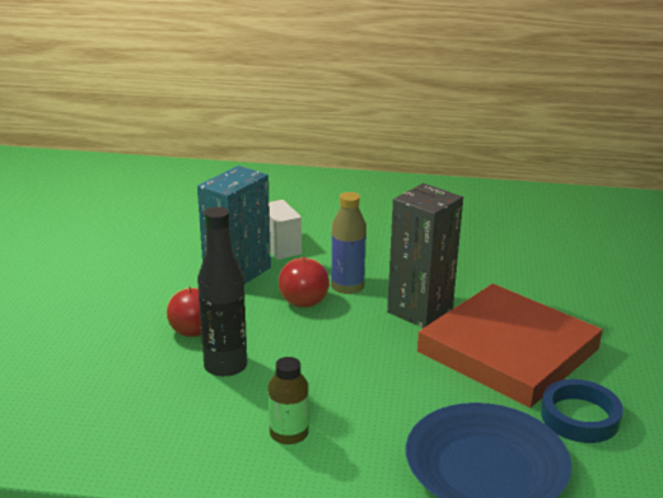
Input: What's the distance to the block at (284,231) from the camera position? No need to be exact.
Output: 5 feet
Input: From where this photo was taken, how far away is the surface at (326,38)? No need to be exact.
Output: 6 feet
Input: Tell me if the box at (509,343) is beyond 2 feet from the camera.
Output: yes
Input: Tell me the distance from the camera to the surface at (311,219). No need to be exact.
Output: 5 feet
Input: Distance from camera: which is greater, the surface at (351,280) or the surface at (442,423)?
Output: the surface at (351,280)
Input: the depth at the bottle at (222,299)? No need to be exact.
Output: 4 feet
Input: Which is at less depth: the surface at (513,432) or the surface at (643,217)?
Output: the surface at (513,432)
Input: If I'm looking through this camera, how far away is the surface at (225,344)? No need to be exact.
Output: 4 feet
